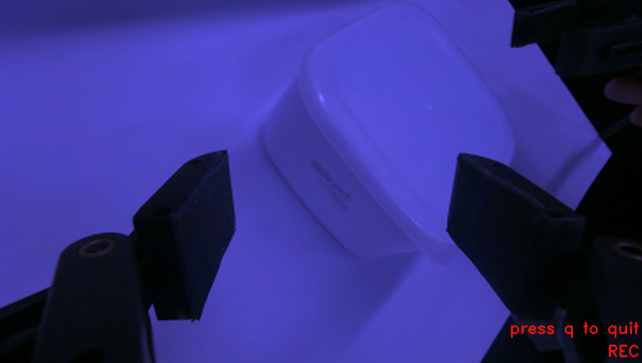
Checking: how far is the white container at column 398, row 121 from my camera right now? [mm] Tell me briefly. Depth: 166 mm.
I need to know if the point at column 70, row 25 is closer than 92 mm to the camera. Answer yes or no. No.
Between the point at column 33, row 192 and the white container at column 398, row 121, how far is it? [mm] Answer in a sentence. It's about 155 mm.
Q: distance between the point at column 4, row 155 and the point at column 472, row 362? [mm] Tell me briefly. Somewhere around 267 mm.
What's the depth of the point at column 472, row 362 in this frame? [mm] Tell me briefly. Looks like 224 mm.
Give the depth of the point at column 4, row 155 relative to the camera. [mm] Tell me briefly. Roughly 139 mm.
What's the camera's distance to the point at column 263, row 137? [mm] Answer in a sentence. The camera is 203 mm from the point at column 263, row 137.
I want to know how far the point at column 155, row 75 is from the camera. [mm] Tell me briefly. 184 mm.
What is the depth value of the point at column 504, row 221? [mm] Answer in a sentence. The depth is 86 mm.
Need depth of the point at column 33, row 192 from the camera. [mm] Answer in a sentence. I'd say 140 mm.
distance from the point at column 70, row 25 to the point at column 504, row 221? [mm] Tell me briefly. approx 204 mm
